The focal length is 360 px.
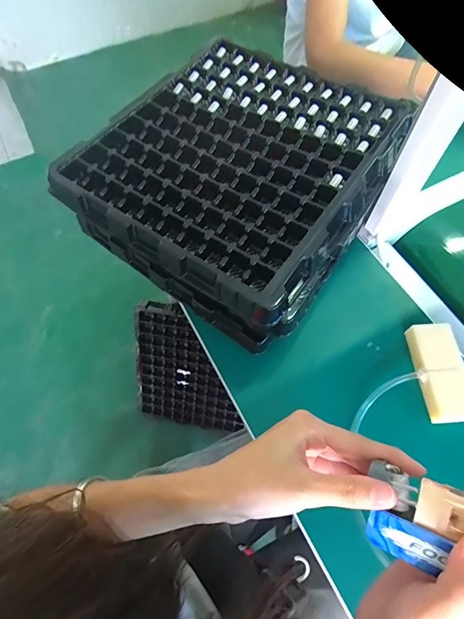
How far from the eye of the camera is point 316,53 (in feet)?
2.284

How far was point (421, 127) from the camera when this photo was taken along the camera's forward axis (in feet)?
1.319

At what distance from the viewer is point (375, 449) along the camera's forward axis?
23.3 cm

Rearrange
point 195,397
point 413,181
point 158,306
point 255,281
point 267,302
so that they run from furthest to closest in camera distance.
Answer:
point 195,397 > point 158,306 > point 413,181 > point 255,281 > point 267,302

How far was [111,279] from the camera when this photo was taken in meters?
1.446

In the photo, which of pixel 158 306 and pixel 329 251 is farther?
pixel 158 306

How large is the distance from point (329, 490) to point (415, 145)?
0.398m

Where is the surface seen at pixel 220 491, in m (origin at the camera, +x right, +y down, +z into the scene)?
(-0.008, 0.119, 0.233)

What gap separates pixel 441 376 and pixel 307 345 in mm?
164

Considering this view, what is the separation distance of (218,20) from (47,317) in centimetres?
207.9

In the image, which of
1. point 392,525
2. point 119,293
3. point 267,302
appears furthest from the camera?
point 119,293

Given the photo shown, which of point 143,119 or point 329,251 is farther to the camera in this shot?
point 143,119

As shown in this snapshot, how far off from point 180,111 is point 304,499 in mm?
544

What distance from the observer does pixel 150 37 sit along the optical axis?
2122mm

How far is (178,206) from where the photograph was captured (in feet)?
1.518

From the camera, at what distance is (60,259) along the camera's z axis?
1439mm

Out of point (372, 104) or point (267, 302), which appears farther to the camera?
point (372, 104)

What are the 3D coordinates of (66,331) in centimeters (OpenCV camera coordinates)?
(-64.6, 8.7, 139.5)

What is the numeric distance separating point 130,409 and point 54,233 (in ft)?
2.704

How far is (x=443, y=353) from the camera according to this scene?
1.451 feet

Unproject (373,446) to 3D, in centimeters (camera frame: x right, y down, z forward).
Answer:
(9.3, 9.0, 23.4)

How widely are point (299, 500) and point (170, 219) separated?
0.348 m

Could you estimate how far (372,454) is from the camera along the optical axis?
0.232 meters
